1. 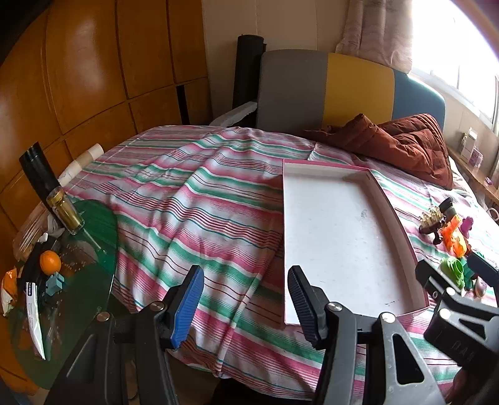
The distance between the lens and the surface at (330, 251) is 23.3 centimetres.
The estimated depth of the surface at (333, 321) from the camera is 6.6 centimetres.
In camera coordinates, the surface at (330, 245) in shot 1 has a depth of 24.1 centimetres.
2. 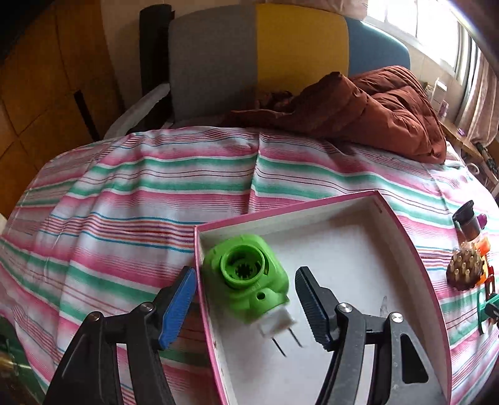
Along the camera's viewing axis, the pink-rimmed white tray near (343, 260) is 15.5 centimetres out.
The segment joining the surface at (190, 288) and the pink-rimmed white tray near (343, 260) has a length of 13.1 centimetres.
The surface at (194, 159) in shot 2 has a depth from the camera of 24.8 centimetres.
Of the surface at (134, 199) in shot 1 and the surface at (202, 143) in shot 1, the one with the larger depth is the surface at (202, 143) in shot 1.
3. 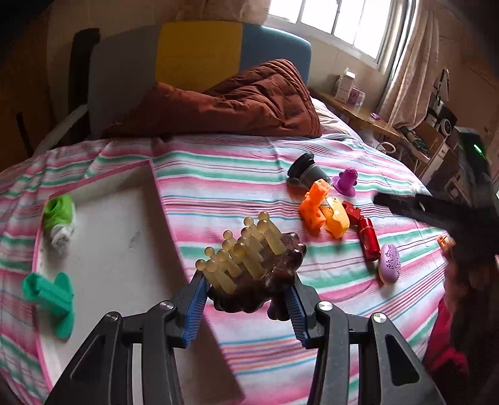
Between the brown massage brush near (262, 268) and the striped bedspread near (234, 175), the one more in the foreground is the brown massage brush.
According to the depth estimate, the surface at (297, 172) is 28.6 centimetres from the camera.
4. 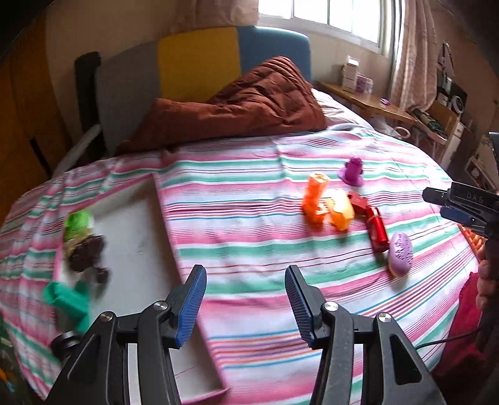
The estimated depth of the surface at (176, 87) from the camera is 68.8 centimetres.
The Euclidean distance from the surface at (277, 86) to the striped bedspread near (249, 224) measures 42.4 centimetres.
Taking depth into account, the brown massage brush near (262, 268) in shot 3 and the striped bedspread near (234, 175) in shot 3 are 22.7 centimetres apart.
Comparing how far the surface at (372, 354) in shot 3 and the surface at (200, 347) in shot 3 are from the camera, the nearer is the surface at (372, 354) in shot 3.
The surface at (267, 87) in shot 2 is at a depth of 63.7 centimetres.
